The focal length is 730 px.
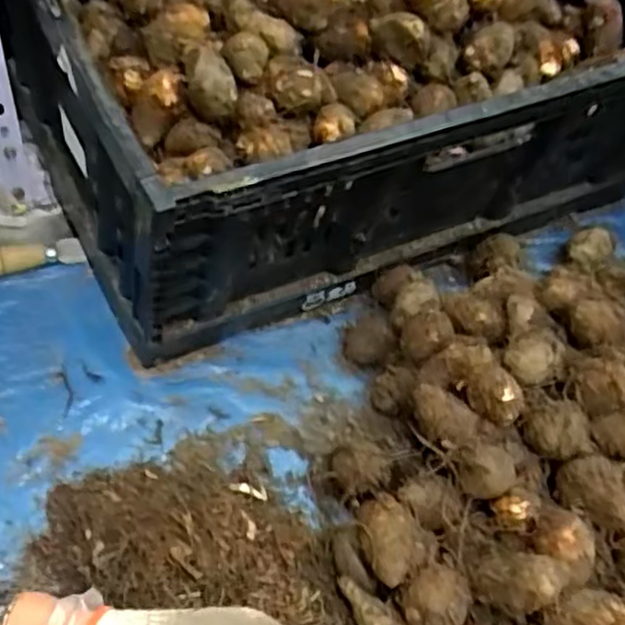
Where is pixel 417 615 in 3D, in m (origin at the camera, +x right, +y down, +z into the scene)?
(0.070, 0.208, 0.490)

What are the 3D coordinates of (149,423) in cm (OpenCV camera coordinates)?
(-14.1, 9.7, 60.6)

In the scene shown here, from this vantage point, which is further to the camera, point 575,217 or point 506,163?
point 575,217

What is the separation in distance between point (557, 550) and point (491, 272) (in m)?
0.31

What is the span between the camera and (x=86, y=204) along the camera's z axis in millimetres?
670

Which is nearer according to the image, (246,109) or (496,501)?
(496,501)

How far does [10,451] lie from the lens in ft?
1.88

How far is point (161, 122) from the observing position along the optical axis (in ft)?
2.04

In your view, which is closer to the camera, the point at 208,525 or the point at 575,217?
the point at 208,525

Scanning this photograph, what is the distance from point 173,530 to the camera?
513 mm

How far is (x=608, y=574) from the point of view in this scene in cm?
51.6

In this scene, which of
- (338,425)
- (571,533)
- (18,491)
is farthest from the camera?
(338,425)

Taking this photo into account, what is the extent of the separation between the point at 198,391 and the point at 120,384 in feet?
0.23

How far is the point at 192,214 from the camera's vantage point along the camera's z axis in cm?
48.9

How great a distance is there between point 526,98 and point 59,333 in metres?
0.44

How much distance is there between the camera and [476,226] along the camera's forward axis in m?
0.76

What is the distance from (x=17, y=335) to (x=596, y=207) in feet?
2.05

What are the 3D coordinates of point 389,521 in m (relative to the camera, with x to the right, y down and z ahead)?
(0.053, 0.150, 0.514)

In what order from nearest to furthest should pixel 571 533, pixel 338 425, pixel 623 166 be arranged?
pixel 571 533, pixel 338 425, pixel 623 166

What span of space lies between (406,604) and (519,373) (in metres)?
0.20

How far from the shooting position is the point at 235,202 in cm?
49.7

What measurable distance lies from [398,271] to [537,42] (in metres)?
0.25

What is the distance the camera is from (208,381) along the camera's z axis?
647 millimetres
